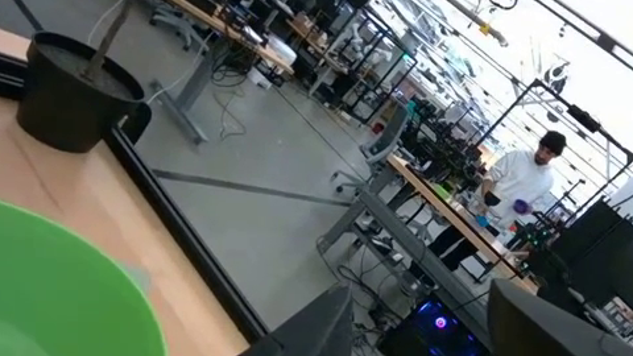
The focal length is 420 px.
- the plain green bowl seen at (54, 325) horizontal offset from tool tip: left: 139 mm
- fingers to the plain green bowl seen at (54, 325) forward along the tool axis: 46 mm
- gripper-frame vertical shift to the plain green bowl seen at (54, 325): down: 41 mm
